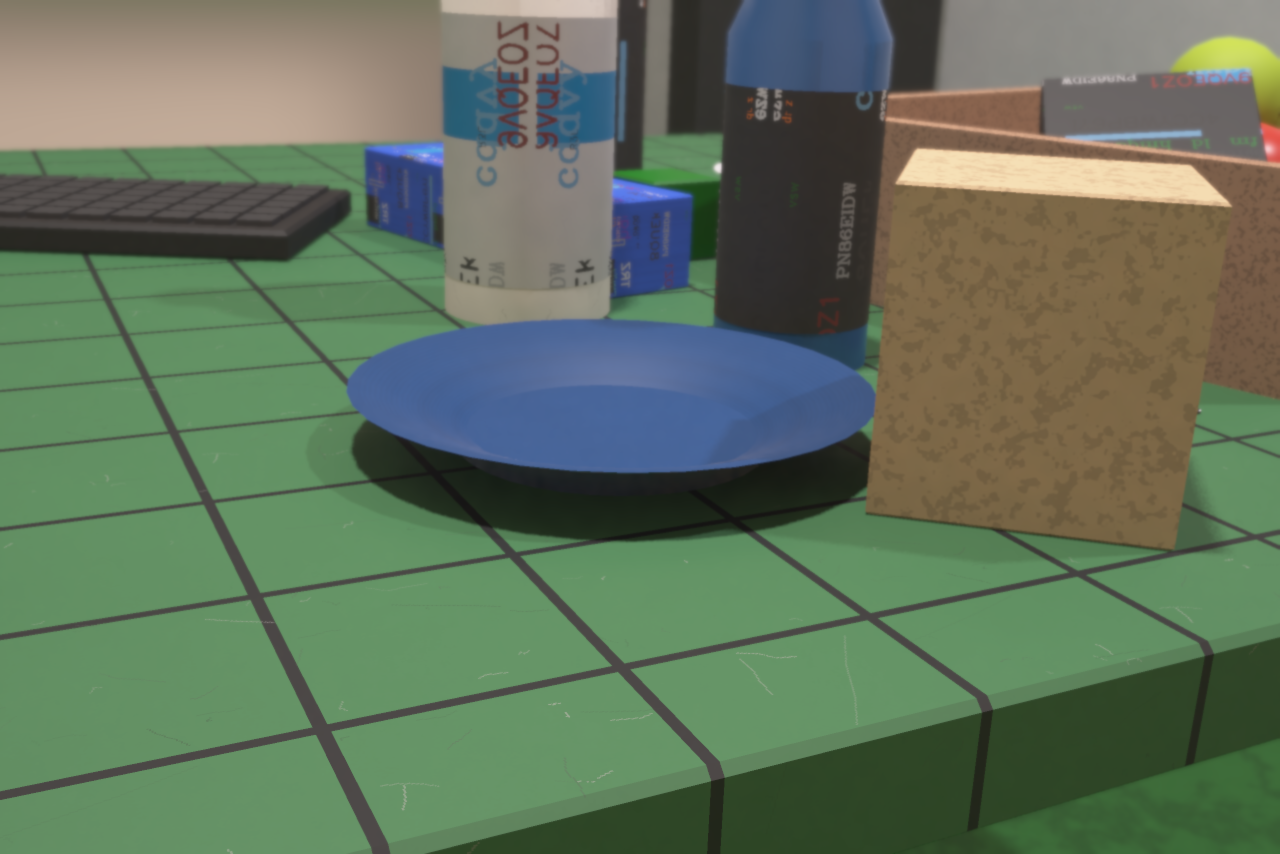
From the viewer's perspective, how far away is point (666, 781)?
8.95 inches

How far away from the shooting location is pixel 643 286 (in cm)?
57.0

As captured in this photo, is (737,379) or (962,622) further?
(737,379)

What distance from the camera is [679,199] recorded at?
570mm

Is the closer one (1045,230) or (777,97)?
(1045,230)

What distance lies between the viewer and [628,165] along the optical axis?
2.341 ft

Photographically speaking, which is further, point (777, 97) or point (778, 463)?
point (777, 97)

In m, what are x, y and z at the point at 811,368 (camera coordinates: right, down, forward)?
(0.052, -0.018, 0.414)

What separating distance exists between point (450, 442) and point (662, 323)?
126 millimetres

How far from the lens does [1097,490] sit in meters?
0.33

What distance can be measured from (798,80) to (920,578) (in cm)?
19.0

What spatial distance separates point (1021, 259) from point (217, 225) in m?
0.41

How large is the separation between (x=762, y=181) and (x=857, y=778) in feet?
0.80

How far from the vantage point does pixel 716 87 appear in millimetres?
3485

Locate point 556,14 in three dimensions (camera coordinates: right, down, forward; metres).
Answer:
(-0.029, -0.145, 0.478)

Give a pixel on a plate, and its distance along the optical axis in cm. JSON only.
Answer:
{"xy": [611, 402], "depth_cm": 41.2}

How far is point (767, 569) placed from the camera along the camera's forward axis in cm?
30.9

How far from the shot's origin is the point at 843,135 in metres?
0.44
